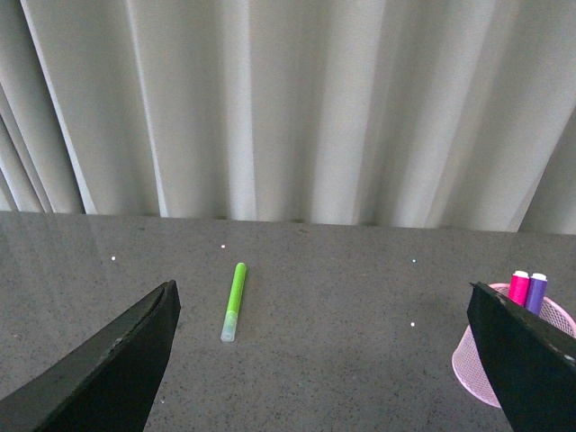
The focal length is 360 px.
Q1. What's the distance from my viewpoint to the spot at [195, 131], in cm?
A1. 59.4 centimetres

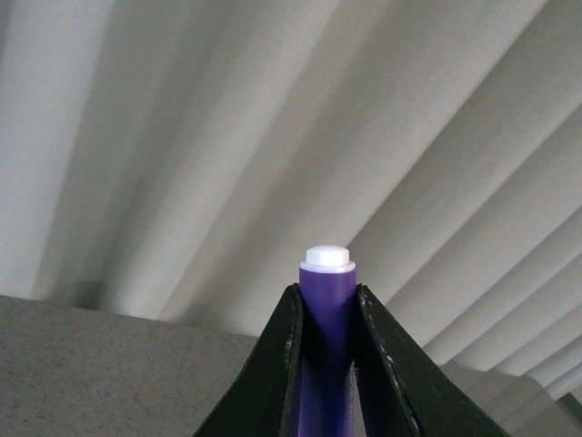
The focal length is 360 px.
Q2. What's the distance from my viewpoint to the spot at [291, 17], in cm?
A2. 28.1 centimetres

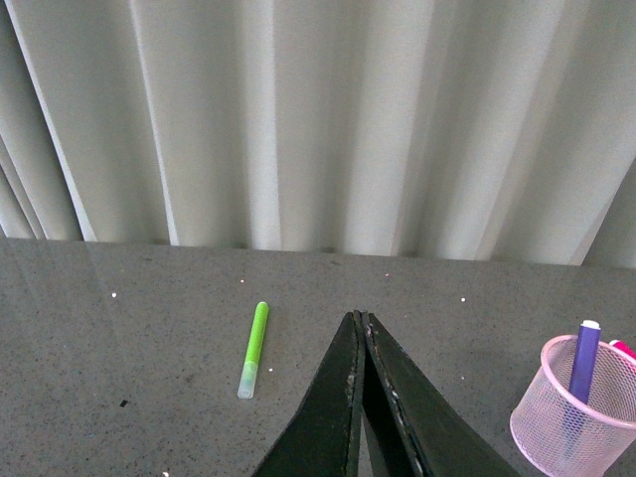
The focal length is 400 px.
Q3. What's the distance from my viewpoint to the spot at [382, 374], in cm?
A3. 7.5 centimetres

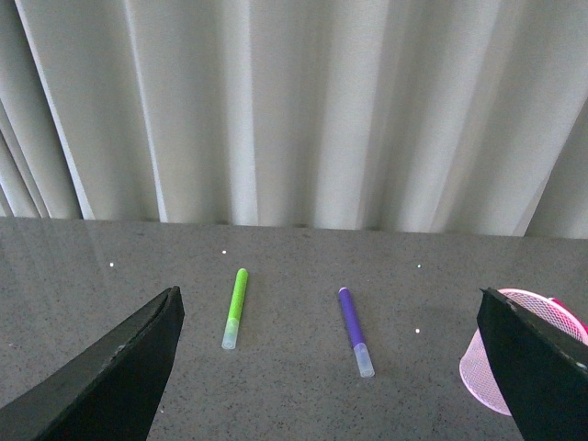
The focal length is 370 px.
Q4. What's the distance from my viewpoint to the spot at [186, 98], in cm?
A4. 55.3 centimetres

